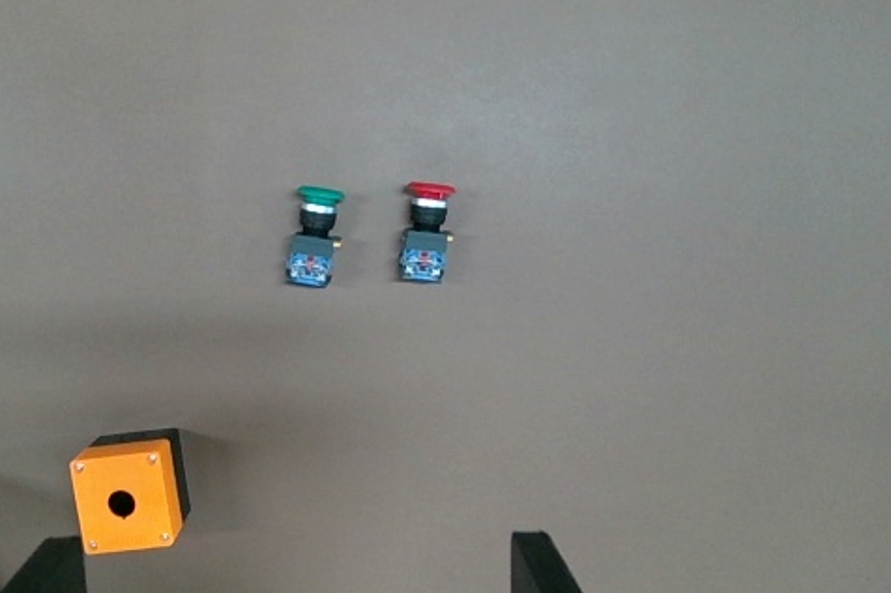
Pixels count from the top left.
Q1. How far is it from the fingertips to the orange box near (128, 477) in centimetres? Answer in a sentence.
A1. The separation between the fingertips and the orange box measures 43.9 centimetres.

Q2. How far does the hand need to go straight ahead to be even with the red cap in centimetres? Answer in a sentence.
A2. The forward distance from the fingertips along the approach axis to the red cap is 42.1 centimetres.

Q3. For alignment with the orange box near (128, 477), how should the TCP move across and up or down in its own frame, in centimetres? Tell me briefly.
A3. Move 15.6 centimetres left and 13.7 centimetres down.

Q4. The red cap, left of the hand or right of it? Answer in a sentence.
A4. From the hand's current position, the red cap is to the right.

